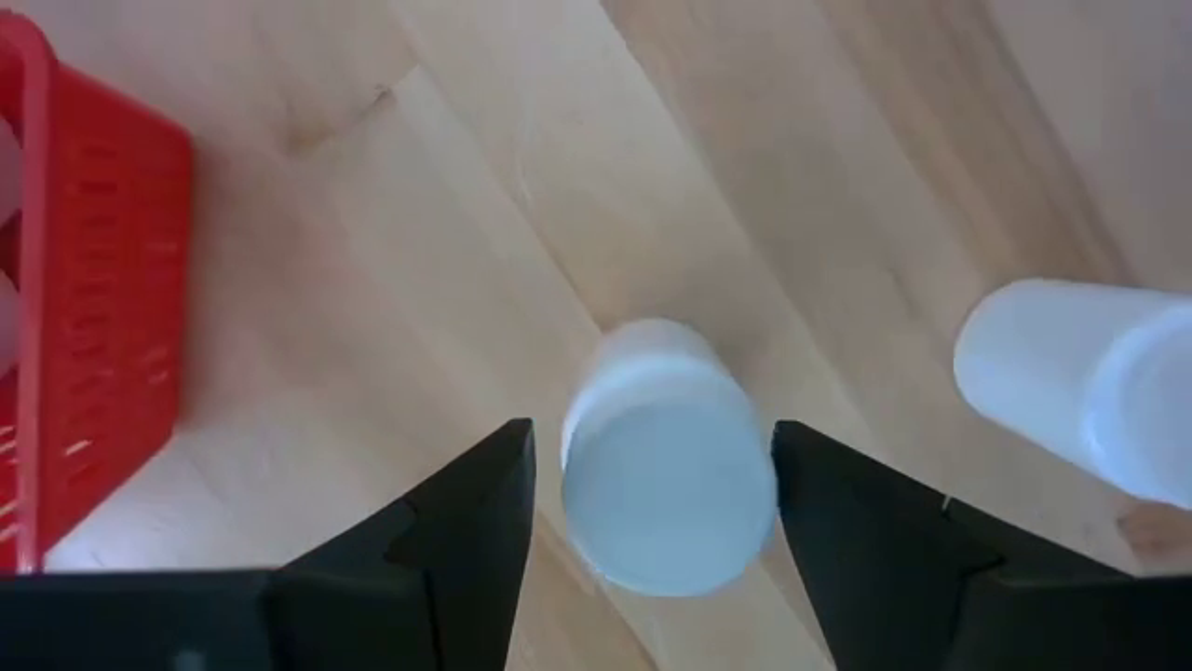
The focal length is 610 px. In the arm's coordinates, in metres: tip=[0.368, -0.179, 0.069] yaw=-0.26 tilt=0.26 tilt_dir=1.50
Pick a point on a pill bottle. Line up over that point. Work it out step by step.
Pill bottle: pixel (665, 459)
Where the gripper would land: (656, 446)
Error right in the picture ≈ 0.001 m
Error up in the picture ≈ 0.001 m
Picture right, in the arm's axes = (cos(yaw), sin(yaw)) = (cos(-0.26), sin(-0.26)) = (0.966, -0.257)
Picture up, in the arm's axes = (-sin(yaw), cos(yaw)) = (0.257, 0.966)
Move = error right × picture right + error up × picture up = 0.001 × (0.966, -0.257) + 0.001 × (0.257, 0.966) = (0.001, 0.001) m
Target = tip + move = (0.368, -0.179) + (0.001, 0.001) = (0.369, -0.178) m
Length of the move = √(0.001² + 0.001²) = 0.001 m
Lined up already (within 0.02 m)? 0.001 < 0.02, so yes
